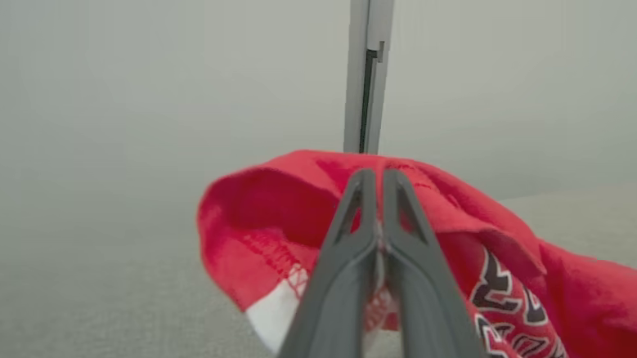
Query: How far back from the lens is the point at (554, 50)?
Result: Approx. 26 in
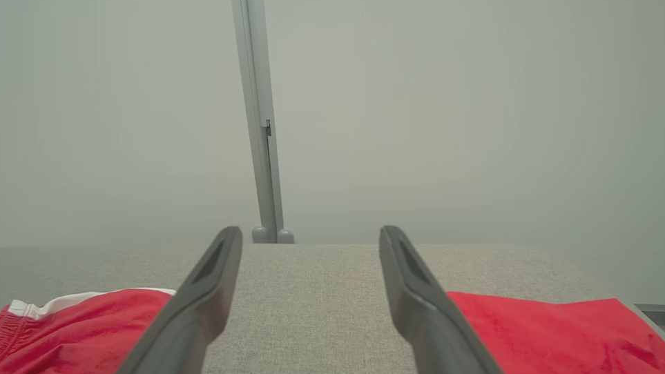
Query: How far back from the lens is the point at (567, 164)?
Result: Approx. 29 in
